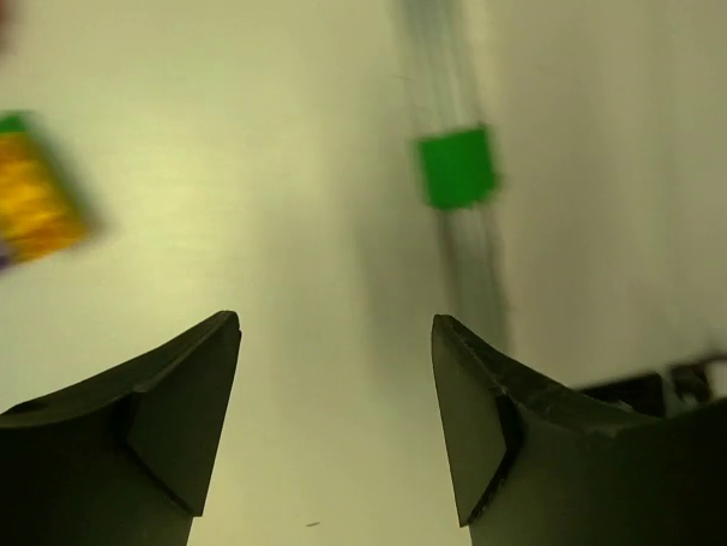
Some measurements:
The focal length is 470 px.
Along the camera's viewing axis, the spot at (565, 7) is 259 mm out.
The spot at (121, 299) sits 273 mm from the camera.
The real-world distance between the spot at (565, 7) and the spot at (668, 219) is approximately 137 mm.
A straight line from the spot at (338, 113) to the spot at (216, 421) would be 190 mm long.
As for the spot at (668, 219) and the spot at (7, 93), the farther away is the spot at (668, 219).
